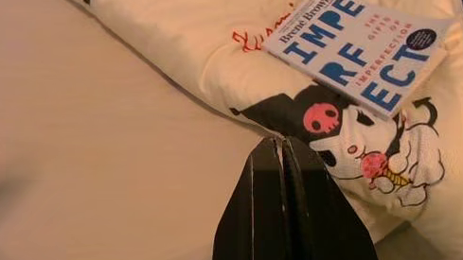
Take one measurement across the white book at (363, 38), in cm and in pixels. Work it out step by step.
Actual size ≈ 18.8 cm
Endpoints: (302, 2), (428, 76)
Size in the image = √((428 − 302)² + (76 − 2)²) = 146 px
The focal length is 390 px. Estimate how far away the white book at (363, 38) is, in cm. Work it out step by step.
Distance = focal length × actual size / size in the image = 390 × 18.8 / 146 = 50.2 cm
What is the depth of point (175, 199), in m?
0.411
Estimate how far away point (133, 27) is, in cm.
49.8
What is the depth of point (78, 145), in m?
0.434
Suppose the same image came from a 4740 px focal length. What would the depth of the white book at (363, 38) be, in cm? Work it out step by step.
Distance = focal length × actual size / size in the image = 4740 × 18.8 / 146 = 610.4 cm
